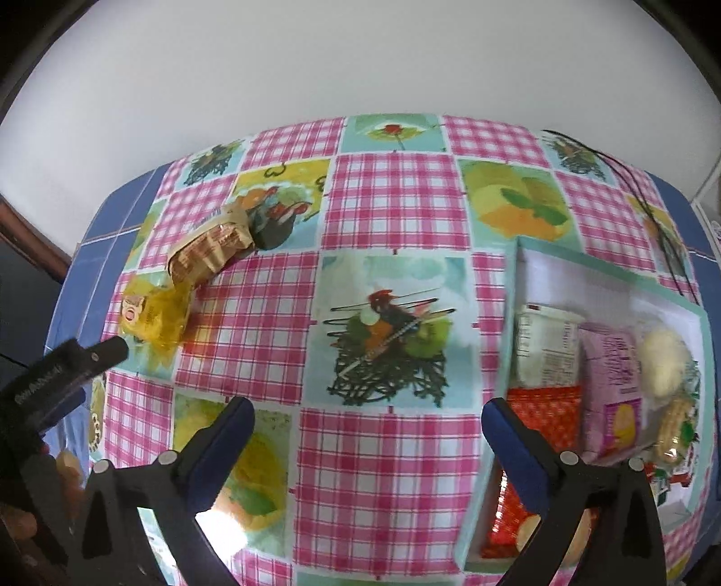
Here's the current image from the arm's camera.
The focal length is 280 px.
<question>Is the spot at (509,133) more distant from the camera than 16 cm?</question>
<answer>Yes</answer>
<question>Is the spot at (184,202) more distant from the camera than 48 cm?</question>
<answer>No</answer>
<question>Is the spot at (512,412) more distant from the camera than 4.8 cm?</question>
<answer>Yes</answer>
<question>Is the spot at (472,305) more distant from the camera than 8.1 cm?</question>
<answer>Yes</answer>
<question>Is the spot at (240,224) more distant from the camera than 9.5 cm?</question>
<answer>Yes</answer>
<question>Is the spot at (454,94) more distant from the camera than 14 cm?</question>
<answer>Yes</answer>
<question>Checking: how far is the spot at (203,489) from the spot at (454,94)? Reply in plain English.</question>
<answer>They're about 40.7 cm apart.</answer>
